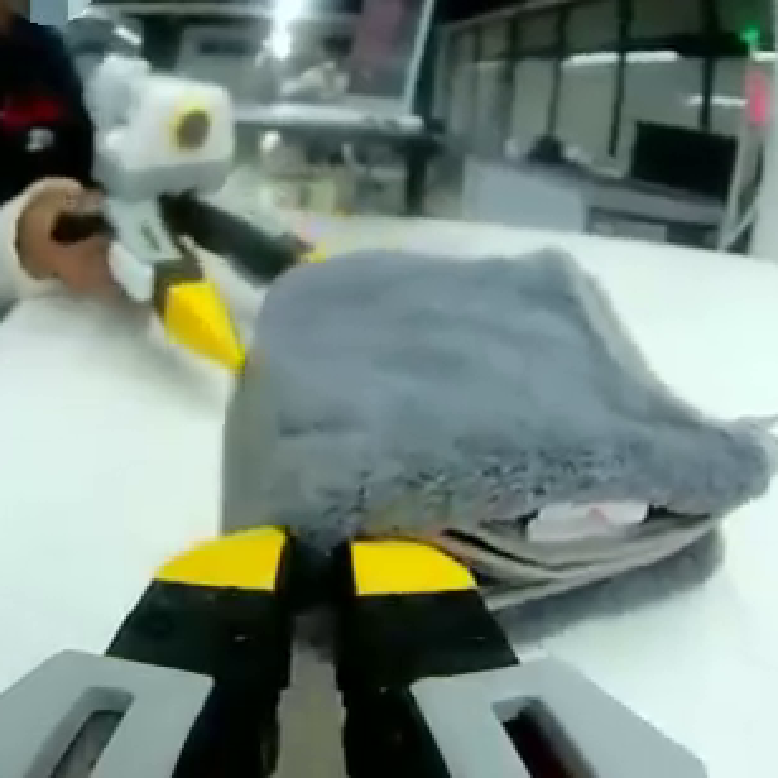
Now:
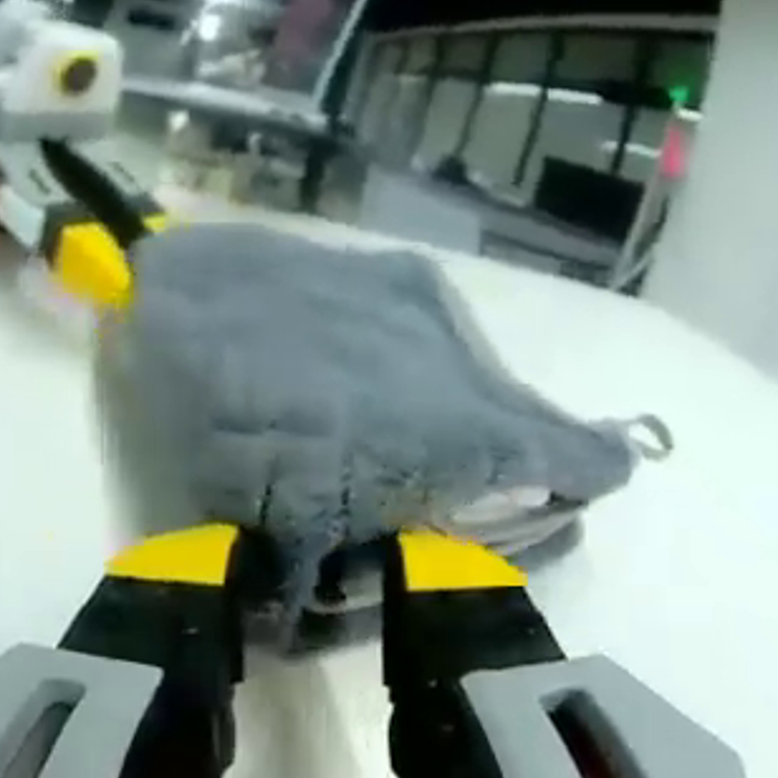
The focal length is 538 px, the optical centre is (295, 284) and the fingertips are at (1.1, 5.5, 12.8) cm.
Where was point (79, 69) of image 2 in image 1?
[193, 122]
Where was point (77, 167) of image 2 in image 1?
[206, 217]
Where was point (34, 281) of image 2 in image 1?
[157, 326]
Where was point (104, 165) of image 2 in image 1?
[238, 211]
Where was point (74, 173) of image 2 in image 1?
[202, 222]
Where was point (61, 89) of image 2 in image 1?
[178, 143]
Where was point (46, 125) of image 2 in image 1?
[168, 179]
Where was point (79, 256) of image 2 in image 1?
[185, 314]
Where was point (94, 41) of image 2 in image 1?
[201, 92]
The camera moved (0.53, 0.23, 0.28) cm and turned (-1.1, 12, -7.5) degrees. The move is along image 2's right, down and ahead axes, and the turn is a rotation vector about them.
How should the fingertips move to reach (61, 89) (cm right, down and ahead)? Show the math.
Same point in image 1: (178, 143)
Lens distortion: large, but it mostly cancels out here
Corrected for the turn = (178, 143) rotated by (1.1, -12, 7.5) degrees = (74, 99)
Disparity in x = 74 − 61 = 13 px
Pixels from centre = 74 − 295 = -221 px
Depth = (focal length × move right − pixels from centre × move ahead) / disparity = (538 × 0.53 − (-221) × 0.28) / 13 = (285.14 − (-61.88)) / 13 = 347.02 / 13 = 26.7 cm
Right of the camera ≈ -13.1 cm
Down from the camera ≈ -10.9 cm
Offset = (right, down, depth) − fingertips = (-13.1, -10.9, 26.7) − (1.1, 5.5, 12.8) = (-14.2, -16.4, 13.9) cm
Would closing now pinch that exact spot? no
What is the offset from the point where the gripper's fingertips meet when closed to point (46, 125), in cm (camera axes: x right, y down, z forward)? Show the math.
Same point in image 1: (168, 179)
Lens distortion: too large to triangulate
Depth by eye ≈ 27.5 cm
Right of the camera ≈ -14.3 cm
Down from the camera ≈ -9.1 cm
Offset = (right, down, depth) − fingertips = (-14.3, -9.1, 27.5) − (1.1, 5.5, 12.8) = (-15.4, -14.6, 14.7) cm
Would closing now pinch that exact spot? no
